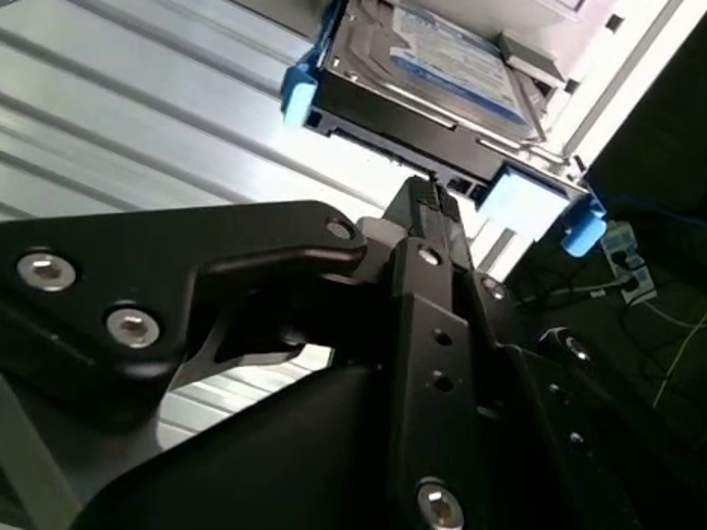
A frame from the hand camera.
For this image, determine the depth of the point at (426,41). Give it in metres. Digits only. 0.26
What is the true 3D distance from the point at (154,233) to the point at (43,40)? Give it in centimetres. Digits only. 32
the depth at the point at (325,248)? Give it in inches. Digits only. 4
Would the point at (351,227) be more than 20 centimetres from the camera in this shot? No.
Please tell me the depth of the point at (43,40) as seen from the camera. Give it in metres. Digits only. 0.35
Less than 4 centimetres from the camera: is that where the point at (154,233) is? No.
